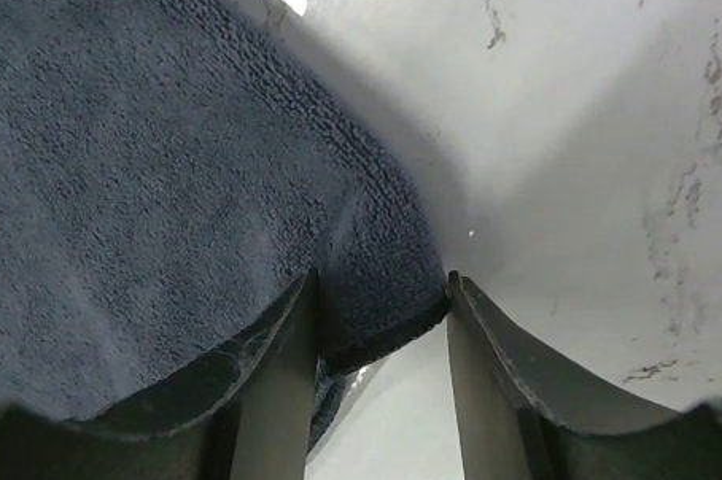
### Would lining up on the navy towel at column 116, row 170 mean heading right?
no

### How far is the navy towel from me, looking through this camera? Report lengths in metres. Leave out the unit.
0.167

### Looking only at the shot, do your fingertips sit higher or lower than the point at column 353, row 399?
higher

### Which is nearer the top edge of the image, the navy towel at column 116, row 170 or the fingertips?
the navy towel at column 116, row 170

